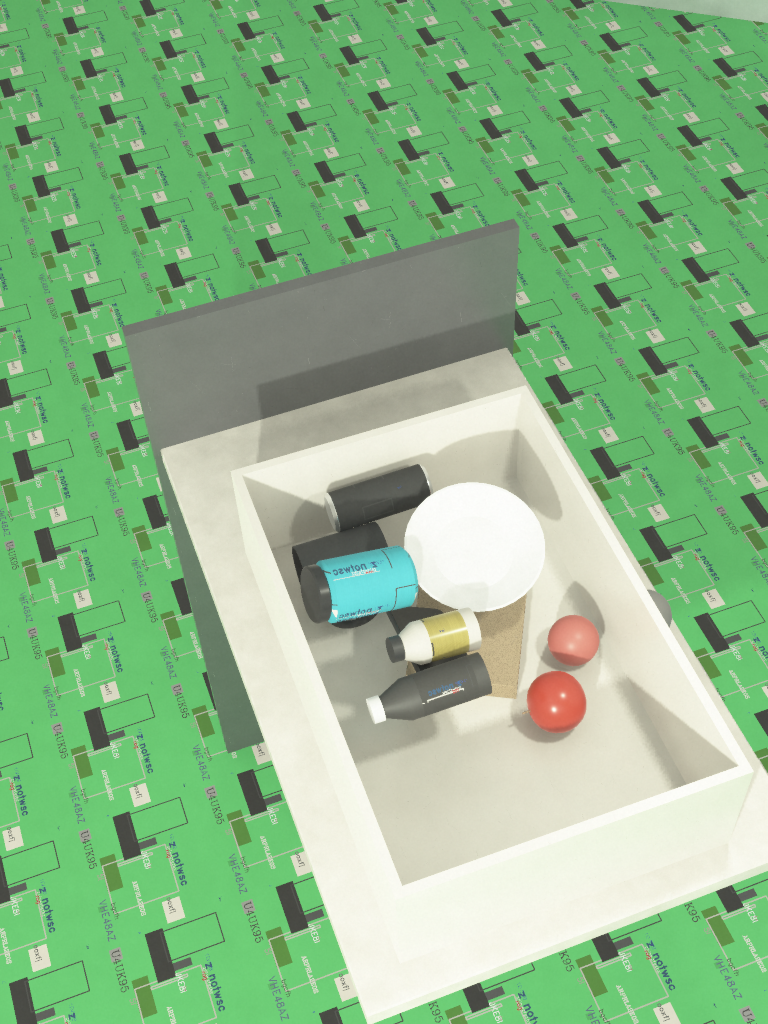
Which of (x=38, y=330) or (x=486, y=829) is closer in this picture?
(x=486, y=829)

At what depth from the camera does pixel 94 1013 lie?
2398 mm

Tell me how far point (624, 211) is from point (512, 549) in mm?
2147

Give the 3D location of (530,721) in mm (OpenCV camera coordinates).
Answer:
(178, 255, 1714)

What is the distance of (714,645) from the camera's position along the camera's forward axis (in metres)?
2.816

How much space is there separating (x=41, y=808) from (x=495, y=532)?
131.0cm

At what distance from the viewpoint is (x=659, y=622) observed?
1.598 metres

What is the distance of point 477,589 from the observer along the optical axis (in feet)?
5.577

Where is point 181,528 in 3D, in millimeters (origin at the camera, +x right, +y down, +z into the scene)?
(-310, 25, 2160)

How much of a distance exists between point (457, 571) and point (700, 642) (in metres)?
1.251

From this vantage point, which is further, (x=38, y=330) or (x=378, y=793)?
(x=38, y=330)

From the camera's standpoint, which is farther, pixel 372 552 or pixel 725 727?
pixel 372 552

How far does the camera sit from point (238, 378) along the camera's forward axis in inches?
77.36

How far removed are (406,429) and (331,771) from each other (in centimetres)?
44.6

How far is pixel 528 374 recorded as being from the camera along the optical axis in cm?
329.9

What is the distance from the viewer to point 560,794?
65.04 inches

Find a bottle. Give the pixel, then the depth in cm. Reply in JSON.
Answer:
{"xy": [432, 690], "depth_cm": 157.7}

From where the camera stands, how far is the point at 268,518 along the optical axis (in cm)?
183.8

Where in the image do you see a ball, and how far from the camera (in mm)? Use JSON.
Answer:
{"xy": [573, 640], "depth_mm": 1716}
